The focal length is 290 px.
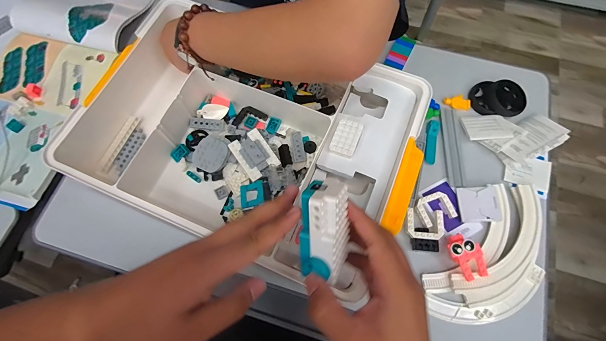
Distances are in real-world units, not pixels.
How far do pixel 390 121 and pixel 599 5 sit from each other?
1.462m

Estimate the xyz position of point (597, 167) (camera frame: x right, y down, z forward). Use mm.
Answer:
(1048, -9, 1037)

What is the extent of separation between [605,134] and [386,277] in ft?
4.497

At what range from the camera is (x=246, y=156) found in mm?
403

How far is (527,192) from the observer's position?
0.403m

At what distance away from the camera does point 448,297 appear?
372 millimetres

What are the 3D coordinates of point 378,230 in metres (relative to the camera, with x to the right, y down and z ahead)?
(0.062, 0.050, 0.240)

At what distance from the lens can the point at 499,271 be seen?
37.2cm

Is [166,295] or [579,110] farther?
[579,110]

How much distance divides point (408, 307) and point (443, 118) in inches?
13.12

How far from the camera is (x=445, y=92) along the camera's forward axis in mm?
473

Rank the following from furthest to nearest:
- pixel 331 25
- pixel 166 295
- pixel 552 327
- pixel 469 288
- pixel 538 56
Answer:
pixel 538 56 > pixel 552 327 > pixel 469 288 > pixel 331 25 > pixel 166 295

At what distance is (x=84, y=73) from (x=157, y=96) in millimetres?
127

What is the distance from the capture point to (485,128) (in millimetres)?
438

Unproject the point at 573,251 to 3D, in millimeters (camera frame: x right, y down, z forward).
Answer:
(911, 272, 983)

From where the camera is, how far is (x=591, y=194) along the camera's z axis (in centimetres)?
100.2

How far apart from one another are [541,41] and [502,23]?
0.583ft

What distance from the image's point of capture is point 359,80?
1.337 feet

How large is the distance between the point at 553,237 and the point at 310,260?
1.158 m

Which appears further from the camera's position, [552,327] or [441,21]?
[441,21]

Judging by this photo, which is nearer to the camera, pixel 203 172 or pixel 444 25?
pixel 203 172

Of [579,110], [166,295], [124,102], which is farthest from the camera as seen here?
[579,110]

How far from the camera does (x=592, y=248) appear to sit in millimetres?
987
